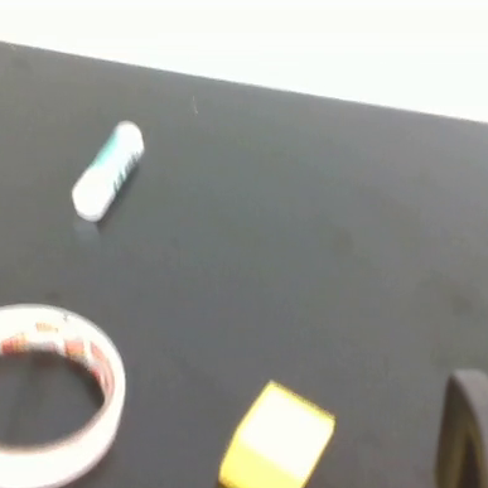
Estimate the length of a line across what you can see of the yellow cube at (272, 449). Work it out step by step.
Physical span ~ 3.8 cm
Endpoints: (236, 429), (313, 472)
Span in pixels = sqrt((313 - 236)**2 + (472 - 429)**2) = 88 px
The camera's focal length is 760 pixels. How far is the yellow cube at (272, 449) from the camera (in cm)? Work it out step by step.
Distance from the camera = focal length * physical span / span in pixels = 760 * 3.8 / 88 = 32.8 cm
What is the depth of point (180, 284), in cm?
46.4
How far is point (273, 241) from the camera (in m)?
0.508
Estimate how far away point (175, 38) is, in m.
0.653
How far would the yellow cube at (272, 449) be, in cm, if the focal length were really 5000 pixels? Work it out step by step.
Distance from the camera = focal length * physical span / span in pixels = 5000 * 3.8 / 88 = 215.9 cm
